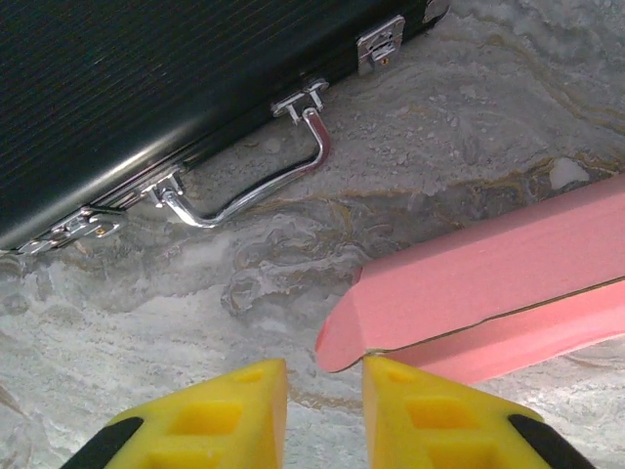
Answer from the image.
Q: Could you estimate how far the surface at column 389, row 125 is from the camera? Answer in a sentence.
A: The z-distance from the camera to the surface at column 389, row 125 is 239 millimeters.
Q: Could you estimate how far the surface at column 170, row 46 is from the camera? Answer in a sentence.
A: The z-distance from the camera to the surface at column 170, row 46 is 188 millimeters.
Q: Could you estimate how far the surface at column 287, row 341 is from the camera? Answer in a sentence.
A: The z-distance from the camera to the surface at column 287, row 341 is 246 millimeters.
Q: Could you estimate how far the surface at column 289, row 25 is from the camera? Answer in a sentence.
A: The z-distance from the camera to the surface at column 289, row 25 is 182 millimeters.
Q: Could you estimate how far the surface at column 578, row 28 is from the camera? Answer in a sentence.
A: The z-distance from the camera to the surface at column 578, row 28 is 225 millimeters.
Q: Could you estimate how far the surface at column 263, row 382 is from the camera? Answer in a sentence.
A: The z-distance from the camera to the surface at column 263, row 382 is 77 millimeters.
